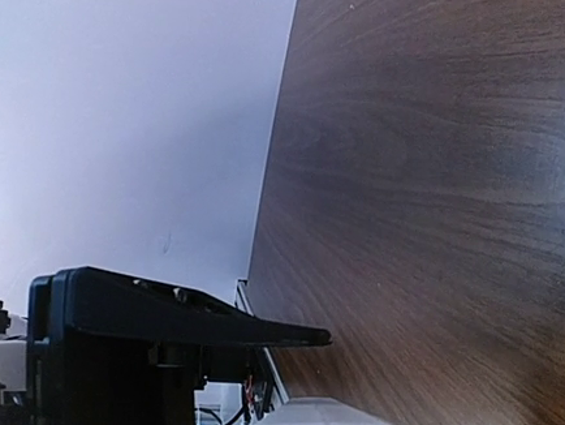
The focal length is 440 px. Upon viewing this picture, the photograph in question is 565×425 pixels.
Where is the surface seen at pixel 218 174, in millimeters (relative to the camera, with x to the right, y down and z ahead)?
(-109, -65, 741)

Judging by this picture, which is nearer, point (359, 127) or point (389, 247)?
point (389, 247)

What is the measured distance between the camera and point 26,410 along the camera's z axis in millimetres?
126

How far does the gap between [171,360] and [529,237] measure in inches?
6.09

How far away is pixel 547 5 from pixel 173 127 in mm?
630

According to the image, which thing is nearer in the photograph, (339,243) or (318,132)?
(339,243)

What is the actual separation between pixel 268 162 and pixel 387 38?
38.8 centimetres

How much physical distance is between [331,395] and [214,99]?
0.526 metres

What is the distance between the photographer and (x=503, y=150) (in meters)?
0.188

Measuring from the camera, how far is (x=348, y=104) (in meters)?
0.389

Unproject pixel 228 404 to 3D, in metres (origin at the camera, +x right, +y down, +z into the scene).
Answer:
(-0.101, 0.346, 0.746)

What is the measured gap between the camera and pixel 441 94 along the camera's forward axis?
244 millimetres

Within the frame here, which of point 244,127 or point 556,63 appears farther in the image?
point 244,127

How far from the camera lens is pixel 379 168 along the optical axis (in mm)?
315

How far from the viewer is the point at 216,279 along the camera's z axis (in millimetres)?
782

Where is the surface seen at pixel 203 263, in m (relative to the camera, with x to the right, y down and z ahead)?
(-0.139, 0.090, 0.769)

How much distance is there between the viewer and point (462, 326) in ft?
0.658

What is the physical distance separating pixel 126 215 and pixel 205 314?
0.647 meters

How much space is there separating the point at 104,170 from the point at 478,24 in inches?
25.05

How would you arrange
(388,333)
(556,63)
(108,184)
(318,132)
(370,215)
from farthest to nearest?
1. (108,184)
2. (318,132)
3. (370,215)
4. (388,333)
5. (556,63)

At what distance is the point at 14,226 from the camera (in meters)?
0.682

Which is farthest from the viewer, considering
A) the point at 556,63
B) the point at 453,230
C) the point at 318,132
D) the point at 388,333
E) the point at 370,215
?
the point at 318,132

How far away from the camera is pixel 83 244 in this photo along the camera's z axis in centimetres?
71.7
